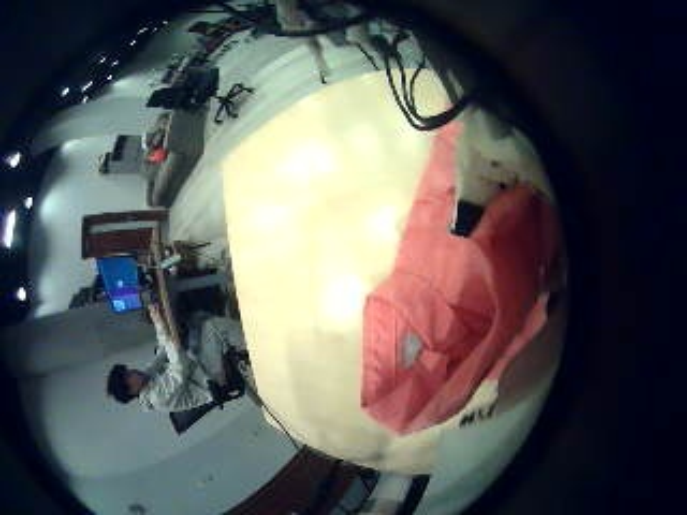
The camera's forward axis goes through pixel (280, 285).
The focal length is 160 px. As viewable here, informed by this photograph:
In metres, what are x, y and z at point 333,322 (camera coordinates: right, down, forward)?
(0.077, 0.054, 0.221)

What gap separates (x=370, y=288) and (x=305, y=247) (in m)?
0.105

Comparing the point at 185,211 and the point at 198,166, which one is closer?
the point at 198,166

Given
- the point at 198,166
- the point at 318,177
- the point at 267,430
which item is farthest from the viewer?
the point at 198,166

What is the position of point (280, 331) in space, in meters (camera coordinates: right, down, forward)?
(-0.001, 0.088, 0.297)

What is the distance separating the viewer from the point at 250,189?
283mm

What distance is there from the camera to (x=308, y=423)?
29.7 centimetres

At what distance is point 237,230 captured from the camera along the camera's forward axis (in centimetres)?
33.0

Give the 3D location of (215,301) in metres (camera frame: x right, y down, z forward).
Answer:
(-0.814, 0.202, 1.932)

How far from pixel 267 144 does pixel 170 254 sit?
2.708 m

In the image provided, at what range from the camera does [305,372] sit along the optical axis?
27.3 centimetres

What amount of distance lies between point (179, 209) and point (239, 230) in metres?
3.502

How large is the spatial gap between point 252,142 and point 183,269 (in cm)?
240.8

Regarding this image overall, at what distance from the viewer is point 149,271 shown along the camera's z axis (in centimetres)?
101.9

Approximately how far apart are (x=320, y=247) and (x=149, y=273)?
1.328 meters

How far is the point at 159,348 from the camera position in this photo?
1.077 meters

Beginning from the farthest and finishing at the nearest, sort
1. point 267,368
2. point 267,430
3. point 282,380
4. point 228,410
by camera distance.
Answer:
1. point 228,410
2. point 267,430
3. point 267,368
4. point 282,380

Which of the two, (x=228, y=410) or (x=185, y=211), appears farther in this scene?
(x=185, y=211)

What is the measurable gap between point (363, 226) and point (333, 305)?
0.112 meters

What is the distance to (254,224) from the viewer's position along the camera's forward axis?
0.954ft

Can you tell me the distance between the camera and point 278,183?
238mm

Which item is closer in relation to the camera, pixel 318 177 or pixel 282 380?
pixel 318 177

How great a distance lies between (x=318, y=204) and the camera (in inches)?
7.98
